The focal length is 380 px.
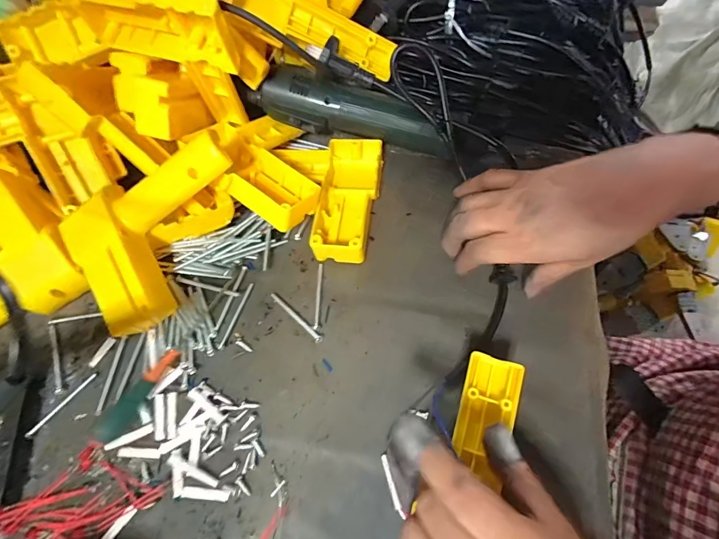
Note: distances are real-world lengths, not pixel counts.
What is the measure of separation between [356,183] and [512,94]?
18.4cm

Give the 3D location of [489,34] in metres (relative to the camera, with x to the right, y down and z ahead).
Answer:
(0.131, -0.237, 0.385)

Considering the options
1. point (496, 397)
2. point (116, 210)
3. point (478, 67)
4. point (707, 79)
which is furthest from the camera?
point (707, 79)

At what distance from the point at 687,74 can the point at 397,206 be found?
4.661 ft

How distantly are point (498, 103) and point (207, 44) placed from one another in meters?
0.268

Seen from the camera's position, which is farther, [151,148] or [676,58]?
[676,58]

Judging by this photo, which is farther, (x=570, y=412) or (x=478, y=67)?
(x=478, y=67)

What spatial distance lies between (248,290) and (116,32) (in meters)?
0.220

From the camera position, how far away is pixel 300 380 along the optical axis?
28.6 cm

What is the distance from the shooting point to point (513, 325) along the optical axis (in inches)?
11.73

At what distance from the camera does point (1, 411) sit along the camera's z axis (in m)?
0.263

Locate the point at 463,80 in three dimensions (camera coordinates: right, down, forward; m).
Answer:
(0.104, -0.189, 0.381)

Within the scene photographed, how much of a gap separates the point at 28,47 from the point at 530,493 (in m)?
0.505

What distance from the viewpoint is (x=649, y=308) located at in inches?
37.24

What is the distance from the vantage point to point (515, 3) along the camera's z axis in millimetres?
383

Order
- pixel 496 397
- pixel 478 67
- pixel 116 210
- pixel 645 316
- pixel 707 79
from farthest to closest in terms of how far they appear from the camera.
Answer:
pixel 707 79 > pixel 645 316 > pixel 478 67 > pixel 116 210 > pixel 496 397

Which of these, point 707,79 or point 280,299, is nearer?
point 280,299

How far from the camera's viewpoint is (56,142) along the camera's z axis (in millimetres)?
324

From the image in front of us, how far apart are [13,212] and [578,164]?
0.404m

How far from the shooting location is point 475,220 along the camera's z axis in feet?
0.877

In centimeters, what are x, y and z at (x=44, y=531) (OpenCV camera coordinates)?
(-20.6, 17.1, 25.0)

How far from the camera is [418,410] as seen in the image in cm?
27.0

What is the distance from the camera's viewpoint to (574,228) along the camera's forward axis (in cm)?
22.6
